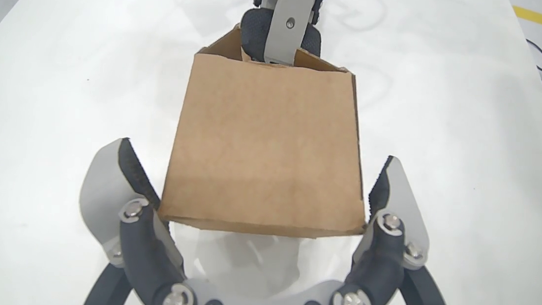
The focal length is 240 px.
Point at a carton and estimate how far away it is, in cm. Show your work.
Pixel: (265, 153)
Endpoints: (179, 119), (359, 154)
Apparent span = √((359 − 179)² + (154 − 119)²) = 183 px
Physical span ≈ 8.3 cm
Distance from the camera = focal length × physical span / apparent span = 240 × 8.3 / 183 = 10.9 cm
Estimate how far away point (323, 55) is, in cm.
22.8
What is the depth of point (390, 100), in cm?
21.5
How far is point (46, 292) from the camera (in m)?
0.137
